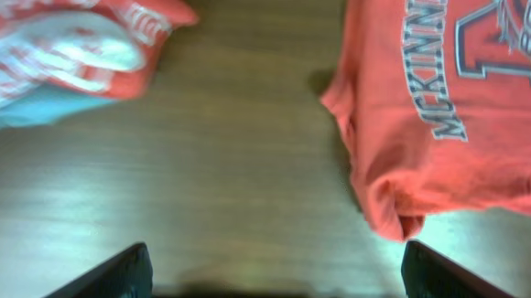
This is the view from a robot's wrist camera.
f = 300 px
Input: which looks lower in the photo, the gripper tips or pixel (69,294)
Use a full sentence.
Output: In the photo, pixel (69,294) appears lower than the gripper tips.
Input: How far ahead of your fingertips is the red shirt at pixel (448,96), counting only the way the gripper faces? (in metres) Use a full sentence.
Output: The remaining forward travel before the fingers are even with the red shirt at pixel (448,96) is 0.237 m.
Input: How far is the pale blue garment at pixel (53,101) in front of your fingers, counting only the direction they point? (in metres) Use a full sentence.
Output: Along where the gripper points, the separation between its tips and the pale blue garment is 0.151 m.
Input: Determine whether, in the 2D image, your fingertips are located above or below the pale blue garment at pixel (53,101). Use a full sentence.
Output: The fingertips appear below the pale blue garment at pixel (53,101) in the 2D image.
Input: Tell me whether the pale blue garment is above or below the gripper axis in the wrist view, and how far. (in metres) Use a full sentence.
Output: In the gripper's frame, the pale blue garment sits relative to its pointing line, up or down, at 0.007 m up.
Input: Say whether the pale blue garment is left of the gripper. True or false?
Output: true
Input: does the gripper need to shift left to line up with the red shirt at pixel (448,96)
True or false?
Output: false
